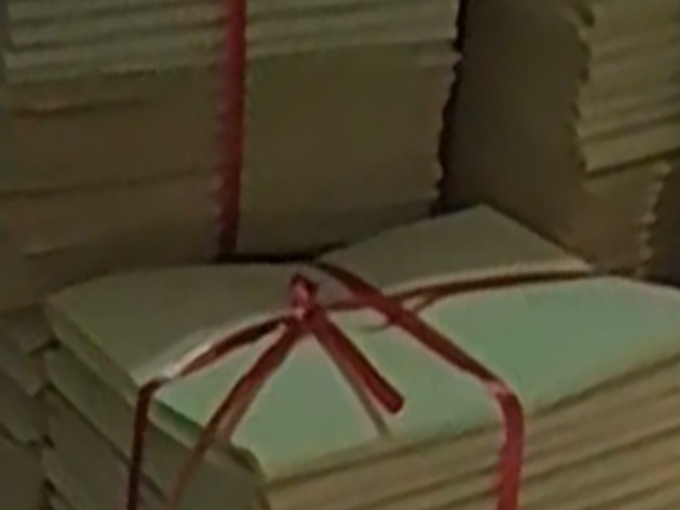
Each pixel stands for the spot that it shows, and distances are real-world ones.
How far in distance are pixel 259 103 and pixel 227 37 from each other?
0.03 metres

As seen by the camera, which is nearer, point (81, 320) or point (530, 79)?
point (81, 320)

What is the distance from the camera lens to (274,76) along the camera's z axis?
51.8 centimetres

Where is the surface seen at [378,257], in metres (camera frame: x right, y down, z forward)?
(0.012, 0.001, 0.560)

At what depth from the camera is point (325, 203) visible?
0.56 m

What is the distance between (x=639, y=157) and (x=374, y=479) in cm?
18.4

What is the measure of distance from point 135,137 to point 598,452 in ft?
0.51

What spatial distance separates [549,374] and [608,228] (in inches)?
4.44

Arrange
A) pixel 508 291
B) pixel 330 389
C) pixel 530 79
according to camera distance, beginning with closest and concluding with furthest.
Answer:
pixel 330 389 → pixel 508 291 → pixel 530 79

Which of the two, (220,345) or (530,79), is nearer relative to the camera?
(220,345)

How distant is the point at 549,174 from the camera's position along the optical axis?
1.849 feet

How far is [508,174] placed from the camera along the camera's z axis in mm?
573

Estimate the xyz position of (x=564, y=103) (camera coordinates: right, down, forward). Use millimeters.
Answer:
(68, -46, 545)

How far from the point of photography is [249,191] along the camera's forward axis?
21.01 inches

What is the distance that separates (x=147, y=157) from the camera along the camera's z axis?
0.51m

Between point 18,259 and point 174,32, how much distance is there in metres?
0.08

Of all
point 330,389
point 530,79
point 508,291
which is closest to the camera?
point 330,389

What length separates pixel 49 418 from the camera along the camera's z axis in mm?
514

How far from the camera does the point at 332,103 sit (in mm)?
534

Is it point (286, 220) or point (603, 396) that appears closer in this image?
point (603, 396)

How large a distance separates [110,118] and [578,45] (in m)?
0.14

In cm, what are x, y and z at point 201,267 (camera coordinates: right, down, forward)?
(-4.2, 0.4, 53.2)

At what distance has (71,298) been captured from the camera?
1.623ft
